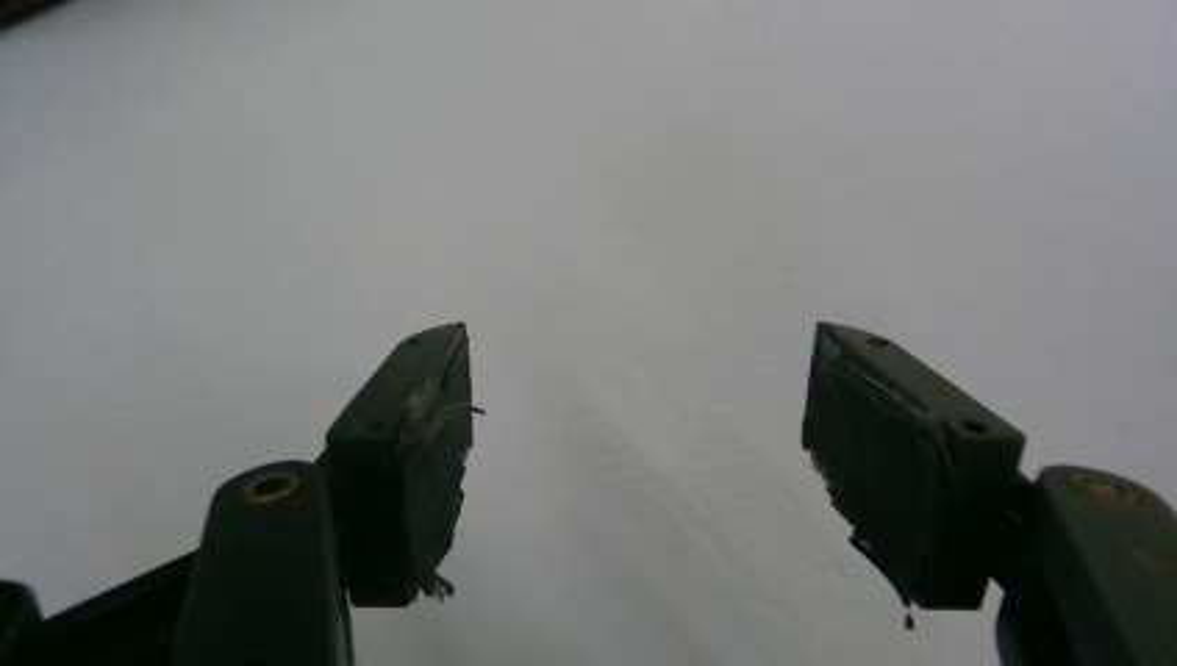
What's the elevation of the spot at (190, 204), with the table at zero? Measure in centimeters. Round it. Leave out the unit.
0
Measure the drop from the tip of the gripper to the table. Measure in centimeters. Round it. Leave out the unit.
6
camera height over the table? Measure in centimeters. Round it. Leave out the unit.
17
